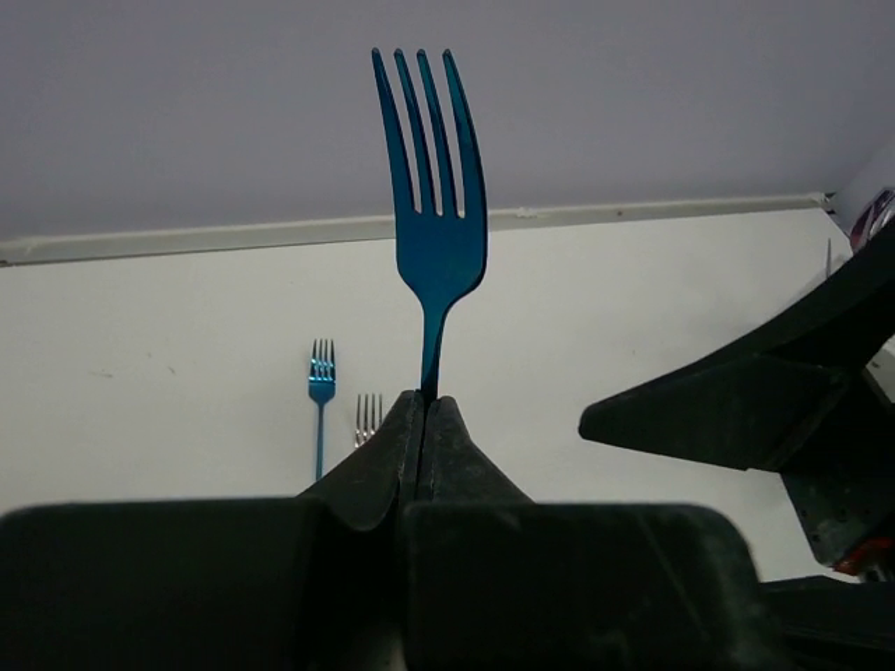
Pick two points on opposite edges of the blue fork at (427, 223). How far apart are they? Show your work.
Physical size ≈ 2.4 cm
Endpoints: (395, 227), (486, 216)
Size in the image = sqrt((486 - 395)^2 + (227 - 216)^2) = 92 px
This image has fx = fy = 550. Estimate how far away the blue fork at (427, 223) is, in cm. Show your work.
Depth = focal length * physical size / size in the image = 550 * 2.4 / 92 = 14.3 cm
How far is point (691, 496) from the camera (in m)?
0.52
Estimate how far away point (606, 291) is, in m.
0.64
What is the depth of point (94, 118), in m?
0.45
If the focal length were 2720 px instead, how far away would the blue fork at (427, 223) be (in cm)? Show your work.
Depth = focal length * physical size / size in the image = 2720 * 2.4 / 92 = 71.0 cm
